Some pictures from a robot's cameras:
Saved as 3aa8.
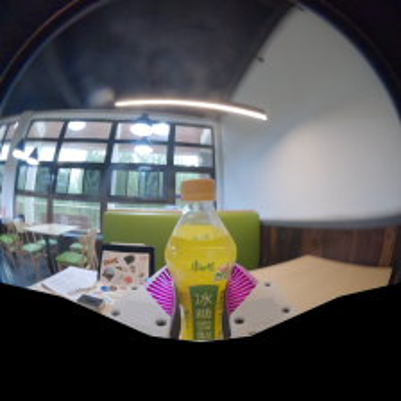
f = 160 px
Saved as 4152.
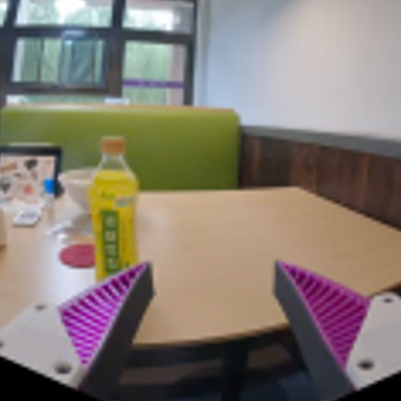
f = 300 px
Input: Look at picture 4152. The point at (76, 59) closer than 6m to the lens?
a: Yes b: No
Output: a
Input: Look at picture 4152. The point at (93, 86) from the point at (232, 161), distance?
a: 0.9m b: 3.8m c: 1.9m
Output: c
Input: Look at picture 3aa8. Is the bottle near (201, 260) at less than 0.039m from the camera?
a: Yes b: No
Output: b
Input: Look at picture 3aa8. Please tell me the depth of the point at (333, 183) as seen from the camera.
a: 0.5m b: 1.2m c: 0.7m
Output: c
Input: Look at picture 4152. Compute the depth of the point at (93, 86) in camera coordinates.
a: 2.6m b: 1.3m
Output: a
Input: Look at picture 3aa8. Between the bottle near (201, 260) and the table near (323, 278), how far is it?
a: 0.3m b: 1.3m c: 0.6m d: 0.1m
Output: c
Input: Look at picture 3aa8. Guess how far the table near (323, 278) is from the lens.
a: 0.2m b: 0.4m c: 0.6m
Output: b
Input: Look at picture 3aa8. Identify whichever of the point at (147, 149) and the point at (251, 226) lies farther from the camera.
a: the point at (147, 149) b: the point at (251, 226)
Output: a
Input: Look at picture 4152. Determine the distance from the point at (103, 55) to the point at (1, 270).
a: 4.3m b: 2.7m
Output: b
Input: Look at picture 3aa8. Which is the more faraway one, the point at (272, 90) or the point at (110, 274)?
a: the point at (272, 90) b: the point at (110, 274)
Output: a
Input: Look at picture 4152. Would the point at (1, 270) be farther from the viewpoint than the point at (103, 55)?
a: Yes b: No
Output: b
